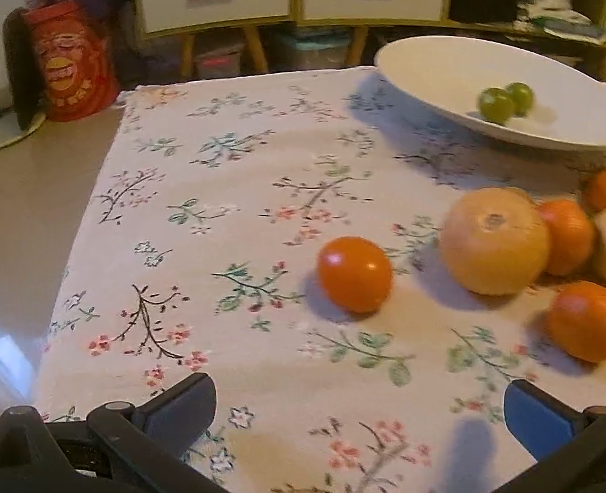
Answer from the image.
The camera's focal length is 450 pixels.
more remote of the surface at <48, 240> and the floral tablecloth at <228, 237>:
The surface at <48, 240>.
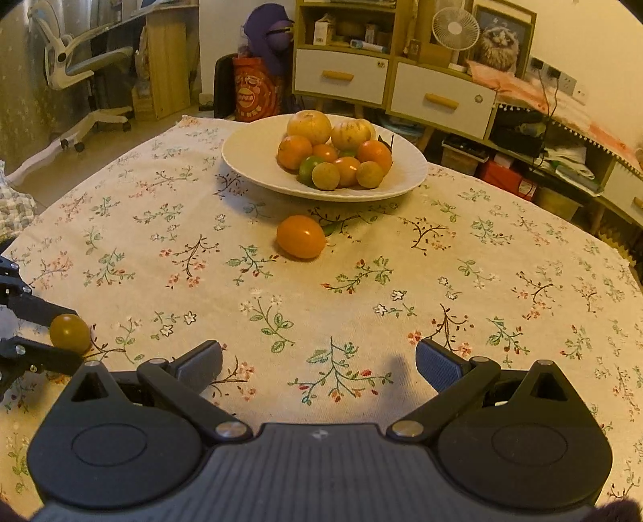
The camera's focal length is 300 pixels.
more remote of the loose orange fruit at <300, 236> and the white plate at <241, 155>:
The white plate.
